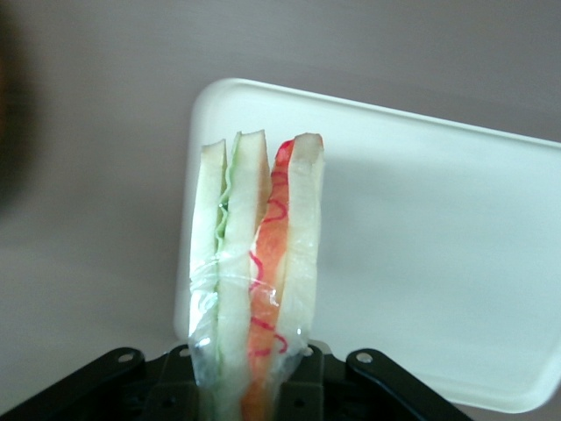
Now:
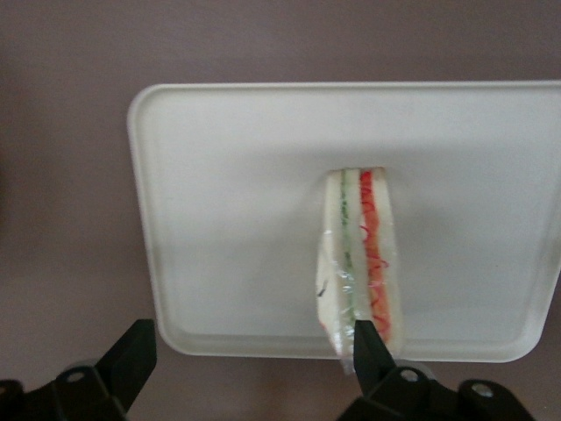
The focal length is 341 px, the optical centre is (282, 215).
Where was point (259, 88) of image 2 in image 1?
[338, 103]
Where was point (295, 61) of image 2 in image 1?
[382, 85]
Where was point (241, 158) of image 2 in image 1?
hidden
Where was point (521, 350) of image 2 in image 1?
[528, 405]
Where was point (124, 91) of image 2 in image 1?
[200, 78]
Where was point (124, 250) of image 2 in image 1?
[158, 236]
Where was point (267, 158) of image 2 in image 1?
[329, 174]
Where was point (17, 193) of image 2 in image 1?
[60, 157]
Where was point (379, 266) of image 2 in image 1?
moved
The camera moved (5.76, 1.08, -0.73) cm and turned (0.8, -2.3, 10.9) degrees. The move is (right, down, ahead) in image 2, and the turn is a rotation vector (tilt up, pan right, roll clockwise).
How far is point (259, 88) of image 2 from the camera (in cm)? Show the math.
Same point in image 1: (338, 103)
Lens distortion: small
With the camera's turn undone = (338, 103) rotated by (-0.8, 2.3, -10.9) degrees = (330, 98)
Shift in x = 330 - 259 = 71 px
Pixels from centre = 330 - 282 = 48 px
Depth = (focal length * move right - pixels from centre * move ahead) / shift = (341 * 5.76 - 48 * (-0.73)) / 71 = (1964.16 - (-35.04)) / 71 = 1999.2 / 71 = 28.2 cm
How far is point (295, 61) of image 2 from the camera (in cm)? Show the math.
Same point in image 1: (382, 85)
Lens distortion: small
With the camera's turn undone = (382, 85) rotated by (-0.8, 2.3, -10.9) degrees = (370, 71)
Shift in x = 370 - 295 = 75 px
Pixels from centre = 370 - 282 = 88 px
Depth = (focal length * move right - pixels from centre * move ahead) / shift = (341 * 5.76 - 88 * (-0.73)) / 75 = (1964.16 - (-64.24)) / 75 = 2028.4 / 75 = 27.0 cm
